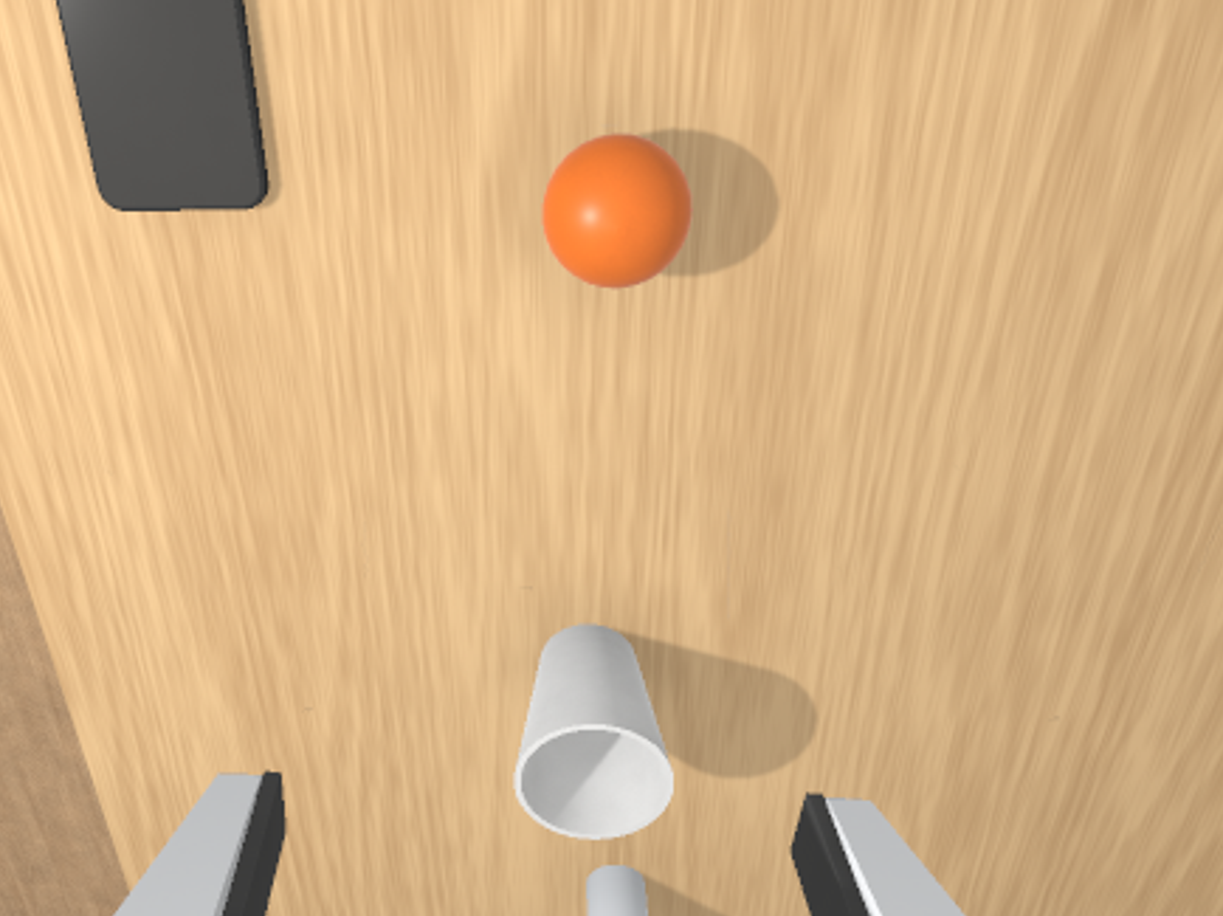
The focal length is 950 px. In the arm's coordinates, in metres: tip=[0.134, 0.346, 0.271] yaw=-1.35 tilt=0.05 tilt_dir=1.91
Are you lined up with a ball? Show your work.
Ball: pixel (618, 209)
Spot straight below the gripper: (551, 232)
Error right in the picture ≈ 0.022 m
Error up in the picture ≈ 0.023 m
Picture right, in the arm's axes = (cos(yaw), sin(yaw)) = (cos(-1.35), sin(-1.35)) = (0.219, -0.976)
Picture up, in the arm's axes = (-sin(yaw), cos(yaw)) = (0.976, 0.219)
Move = error right × picture right + error up × picture up = 0.022 × (0.219, -0.976) + 0.023 × (0.976, 0.219) = (0.027, -0.016) m
Goal = tip + move = (0.134, 0.346) + (0.027, -0.016) = (0.161, 0.330) m
Length of the move = √(0.027² + (-0.016)²) = 0.031 m
Lined up (within 0.02 m)? 0.031 ≥ 0.02, so no
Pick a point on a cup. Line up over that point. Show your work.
Cup: pixel (593, 765)
Spot straight below the gripper: (551, 232)
Error right in the picture ≈ 0.040 m
Error up in the picture ≈ -0.251 m
Picture right, in the arm's axes = (cos(yaw), sin(yaw)) = (cos(-1.35), sin(-1.35)) = (0.219, -0.976)
Picture up, in the arm's axes = (-sin(yaw), cos(yaw)) = (0.976, 0.219)
Move = error right × picture right + error up × picture up = 0.040 × (0.219, -0.976) + (-0.251) × (0.976, 0.219) = (-0.236, -0.094) m
Goal = tip + move = (0.134, 0.346) + (-0.236, -0.094) = (-0.102, 0.252) m
Length of the move = √((-0.236)² + (-0.094)²) = 0.254 m
Lined up already (within 0.02 m)? 0.254 ≥ 0.02, so no
